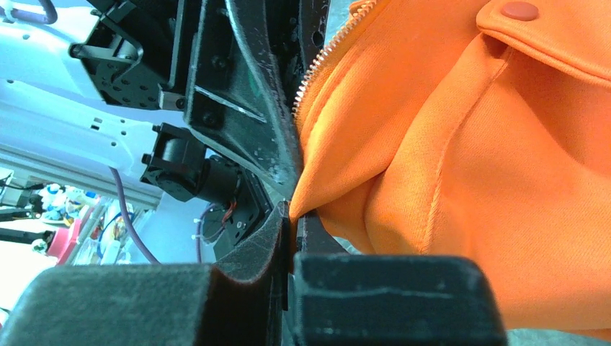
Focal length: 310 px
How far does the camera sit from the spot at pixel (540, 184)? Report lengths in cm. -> 13.3
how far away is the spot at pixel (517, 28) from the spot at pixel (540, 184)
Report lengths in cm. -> 6.6
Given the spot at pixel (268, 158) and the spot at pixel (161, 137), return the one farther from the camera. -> spot at pixel (161, 137)
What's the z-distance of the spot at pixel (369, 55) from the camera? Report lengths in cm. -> 12.6
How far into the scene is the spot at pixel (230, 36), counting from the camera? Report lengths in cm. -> 15.2
